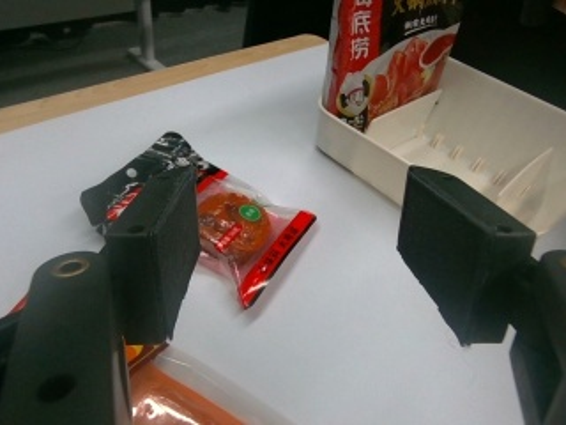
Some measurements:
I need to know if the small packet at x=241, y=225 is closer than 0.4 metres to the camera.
yes

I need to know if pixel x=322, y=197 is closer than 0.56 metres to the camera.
yes

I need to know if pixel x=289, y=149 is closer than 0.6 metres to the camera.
yes

